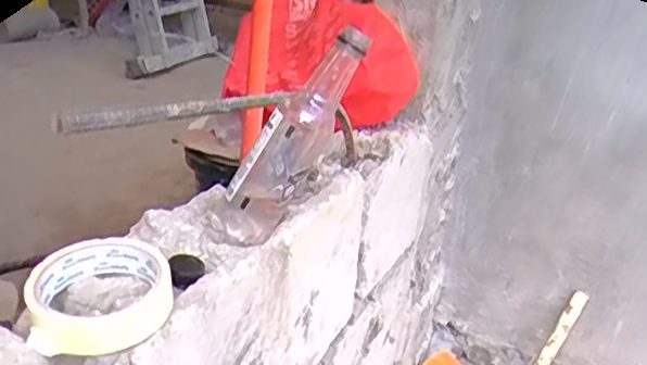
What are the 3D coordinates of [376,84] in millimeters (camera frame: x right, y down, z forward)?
(80, -148, 1043)

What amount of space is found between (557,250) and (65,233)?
1047 mm

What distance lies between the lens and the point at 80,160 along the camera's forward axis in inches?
74.03

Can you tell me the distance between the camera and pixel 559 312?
1.308 m

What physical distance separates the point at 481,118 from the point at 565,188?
7.71 inches

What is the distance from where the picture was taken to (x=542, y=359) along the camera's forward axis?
4.166 ft

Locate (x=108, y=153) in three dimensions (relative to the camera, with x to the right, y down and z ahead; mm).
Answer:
(-572, -76, 1832)

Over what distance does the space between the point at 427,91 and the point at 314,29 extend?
19.6 centimetres

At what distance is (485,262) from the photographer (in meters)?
1.350

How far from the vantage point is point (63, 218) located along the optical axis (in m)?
1.558

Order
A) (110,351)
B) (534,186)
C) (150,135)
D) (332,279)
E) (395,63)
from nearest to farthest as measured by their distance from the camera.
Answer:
(110,351) < (332,279) < (395,63) < (534,186) < (150,135)

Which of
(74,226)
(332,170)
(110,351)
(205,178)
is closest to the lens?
(110,351)

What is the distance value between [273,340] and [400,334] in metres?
0.563

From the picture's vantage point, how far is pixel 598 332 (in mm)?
1278

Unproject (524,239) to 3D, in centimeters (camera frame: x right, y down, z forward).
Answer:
(38.0, 10.8, 130.3)

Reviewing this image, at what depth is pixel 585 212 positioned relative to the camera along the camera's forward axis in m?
1.219

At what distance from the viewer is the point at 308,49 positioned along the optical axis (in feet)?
3.461

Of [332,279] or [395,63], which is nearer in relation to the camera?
[332,279]

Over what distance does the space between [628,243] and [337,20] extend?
25.02 inches

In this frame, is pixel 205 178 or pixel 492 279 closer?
pixel 205 178

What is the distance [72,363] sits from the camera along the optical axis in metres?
0.441

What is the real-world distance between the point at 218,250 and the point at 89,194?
1401 millimetres

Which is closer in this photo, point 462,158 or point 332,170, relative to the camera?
point 332,170
